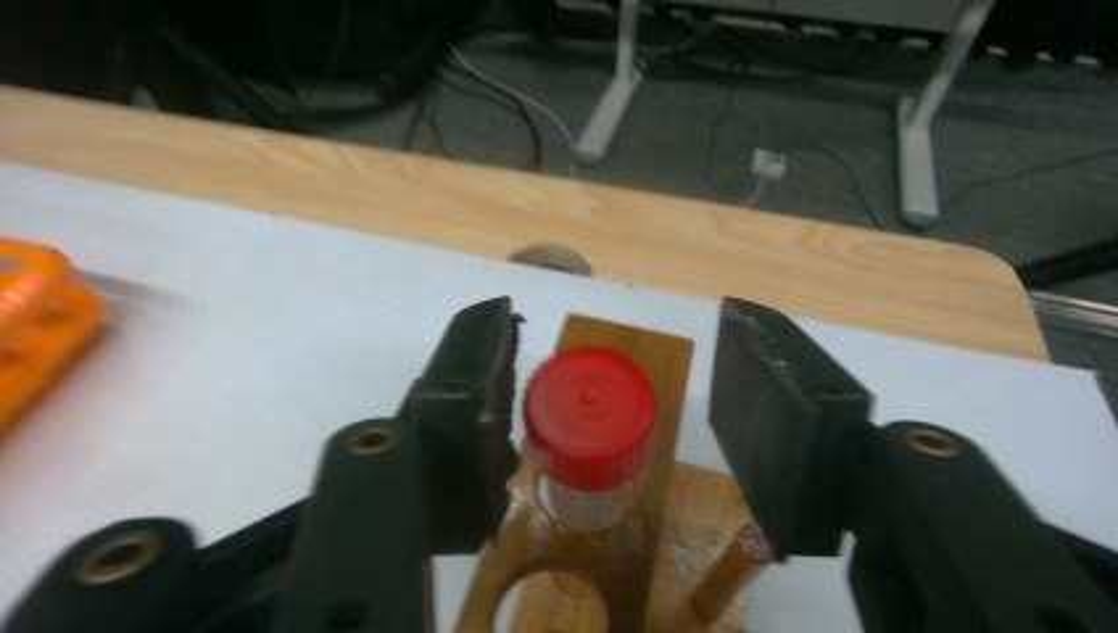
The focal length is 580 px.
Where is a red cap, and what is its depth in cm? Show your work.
Position in the image: (591, 396)
Edge pixels: (590, 346), (590, 489)
Span in pixels = 489 - 346 = 143 px
Real span ≈ 2.2 cm
Distance from the camera = focal length · real span / span in pixels = 580 · 2.2 / 143 = 8.9 cm
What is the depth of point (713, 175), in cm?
136.8
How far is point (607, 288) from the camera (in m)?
0.278
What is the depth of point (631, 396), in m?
0.087
